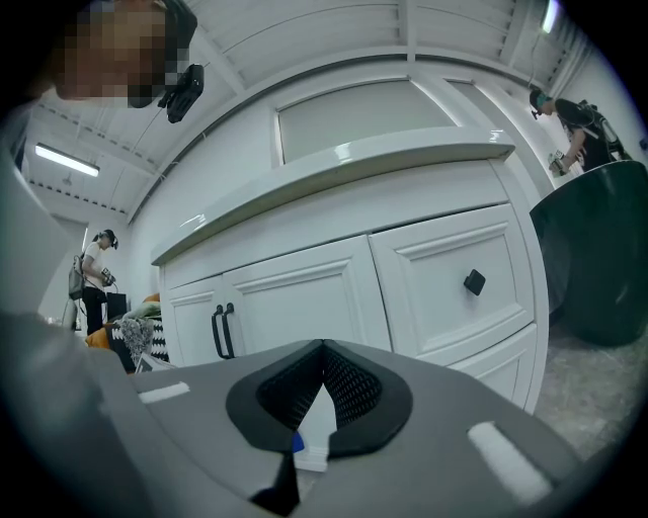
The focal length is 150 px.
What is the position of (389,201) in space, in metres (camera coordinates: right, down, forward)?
(0.102, -0.096, 0.218)

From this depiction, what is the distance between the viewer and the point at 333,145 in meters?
0.994

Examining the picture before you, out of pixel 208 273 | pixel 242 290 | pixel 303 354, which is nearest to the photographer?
pixel 303 354

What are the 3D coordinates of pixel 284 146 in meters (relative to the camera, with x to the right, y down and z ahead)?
(-0.348, -1.030, 1.129)

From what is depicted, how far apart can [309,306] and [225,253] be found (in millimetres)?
209

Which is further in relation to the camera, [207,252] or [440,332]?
[207,252]

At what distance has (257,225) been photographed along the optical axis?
27.2 centimetres

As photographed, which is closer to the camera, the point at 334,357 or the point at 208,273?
the point at 334,357

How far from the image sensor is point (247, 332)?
256mm

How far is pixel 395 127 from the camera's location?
88.3cm

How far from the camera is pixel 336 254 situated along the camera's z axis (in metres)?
0.229

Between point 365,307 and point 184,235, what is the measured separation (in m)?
0.411

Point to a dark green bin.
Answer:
(597, 254)

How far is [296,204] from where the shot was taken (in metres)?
0.257

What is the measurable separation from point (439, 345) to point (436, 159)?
298mm

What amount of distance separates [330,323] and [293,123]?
172.9cm

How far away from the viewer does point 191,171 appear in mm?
1249

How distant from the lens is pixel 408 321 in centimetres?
19.0
